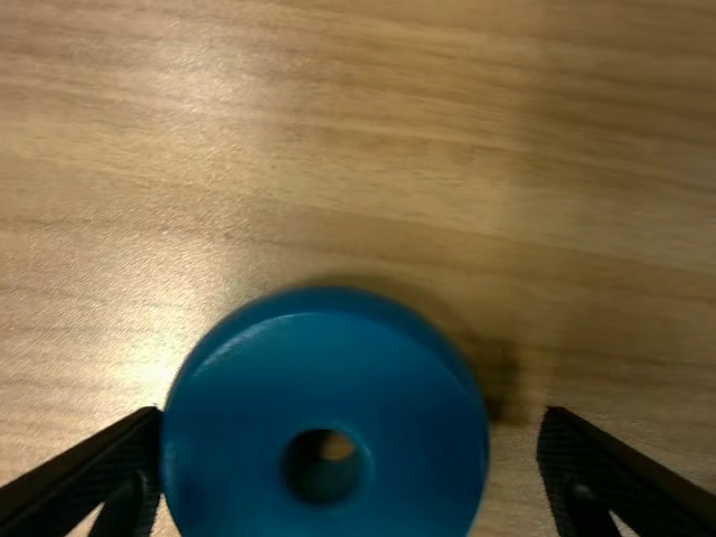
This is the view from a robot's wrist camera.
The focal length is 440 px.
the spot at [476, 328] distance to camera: 3.8 inches
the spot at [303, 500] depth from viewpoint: 3.2 inches
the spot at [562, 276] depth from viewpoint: 3.8 inches
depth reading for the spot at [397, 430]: 3.2 inches
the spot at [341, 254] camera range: 3.8 inches
